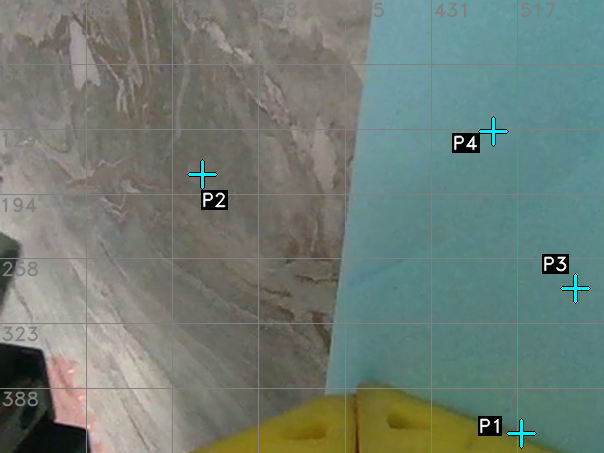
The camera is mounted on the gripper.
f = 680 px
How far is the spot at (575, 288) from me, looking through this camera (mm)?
65 millimetres

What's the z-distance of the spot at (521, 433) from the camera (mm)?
75 millimetres

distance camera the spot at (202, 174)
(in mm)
131 millimetres

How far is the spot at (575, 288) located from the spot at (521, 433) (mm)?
20 millimetres

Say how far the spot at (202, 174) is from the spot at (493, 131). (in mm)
74 millimetres

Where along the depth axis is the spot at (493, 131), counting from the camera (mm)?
68 millimetres

